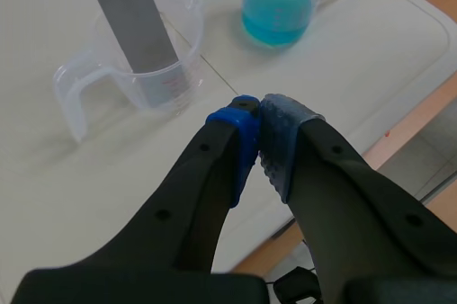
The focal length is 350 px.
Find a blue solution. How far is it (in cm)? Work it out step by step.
Location: (275, 16)
Edges: (243, 11), (308, 22)
Apparent span = sqrt((308 - 243)^2 + (22 - 11)^2) = 66 px
Physical span: about 6.9 cm
Distance = focal length * physical span / apparent span = 350 * 6.9 / 66 = 36.6 cm
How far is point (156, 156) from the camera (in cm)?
32.1
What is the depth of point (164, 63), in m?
0.337
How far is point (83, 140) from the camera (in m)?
0.326
